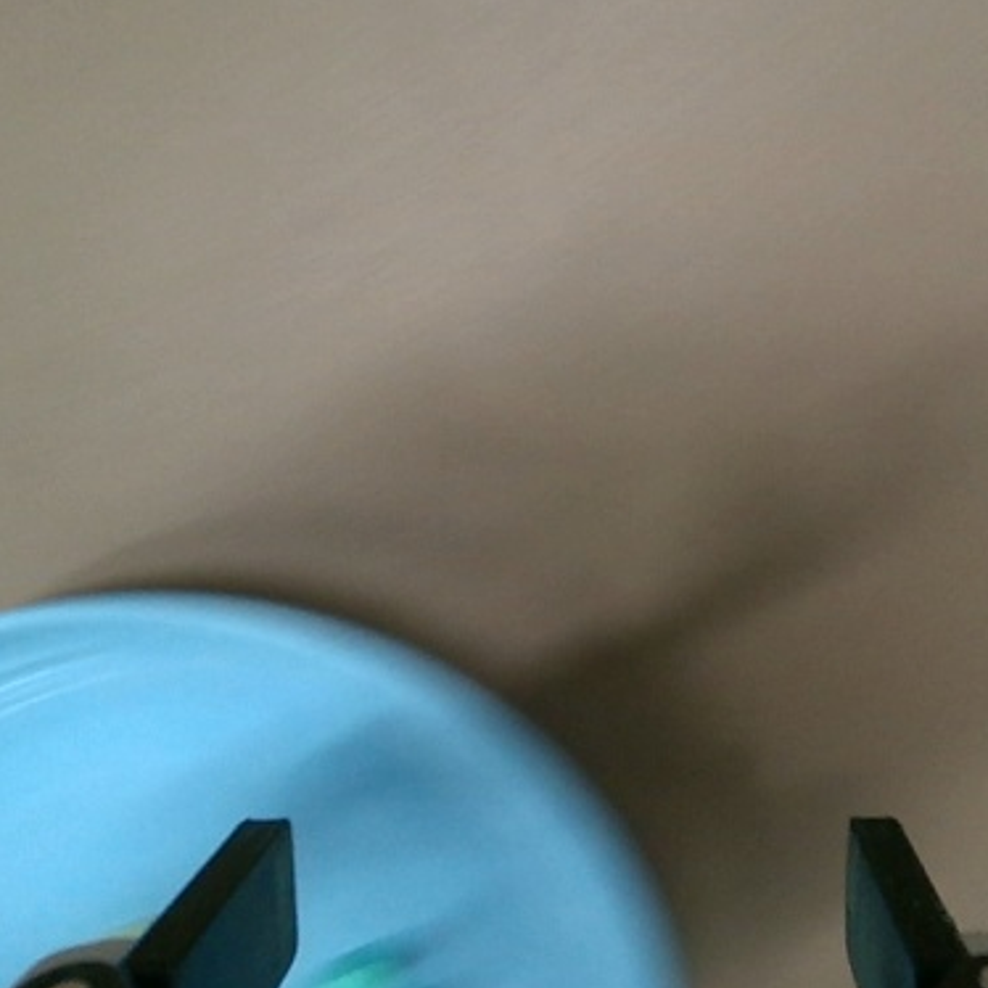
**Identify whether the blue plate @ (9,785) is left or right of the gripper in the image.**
left

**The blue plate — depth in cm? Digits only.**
19.8

